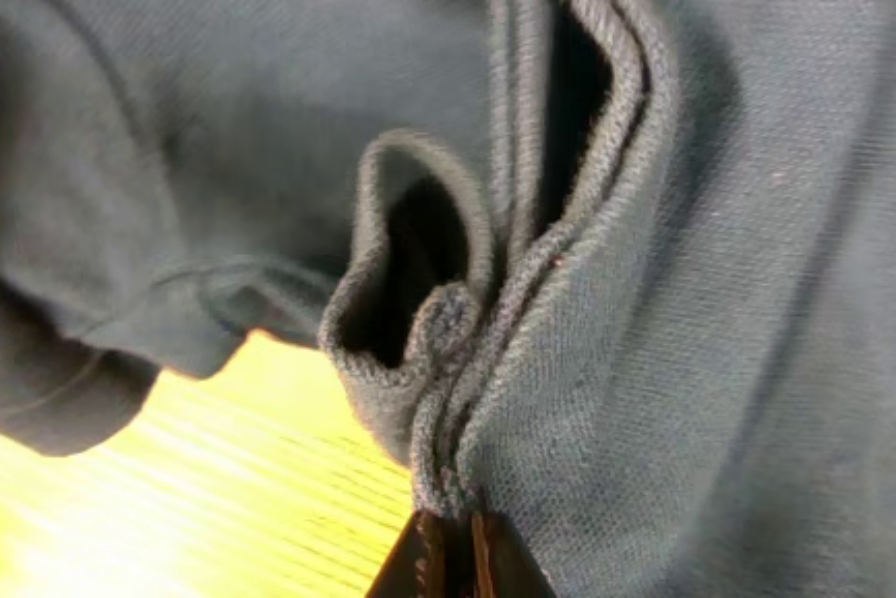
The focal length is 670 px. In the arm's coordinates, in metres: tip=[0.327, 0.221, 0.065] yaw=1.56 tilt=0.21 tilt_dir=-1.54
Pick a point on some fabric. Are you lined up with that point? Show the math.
Fabric: at (700, 170)
Where the gripper would land: (540, 307)
Gap right in the picture ≈ 0.032 m
Gap up in the picture ≈ 0.038 m
Picture right, in the arm's axes = (cos(yaw), sin(yaw)) = (cos(1.56), sin(1.56)) = (0.011, 1.000)
Picture up, in the arm's axes = (-sin(yaw), cos(yaw)) = (-1.000, 0.011)
Move = gap right × picture right + gap up × picture up = 0.032 × (0.011, 1.000) + 0.038 × (-1.000, 0.011) = (-0.038, 0.032) m
Goal = tip + move = (0.327, 0.221) + (-0.038, 0.032) = (0.289, 0.253) m
Distance to move = √((-0.038)² + 0.032²) = 0.050 m
Lined up (within 0.02 m)? 0.050 ≥ 0.02, so no
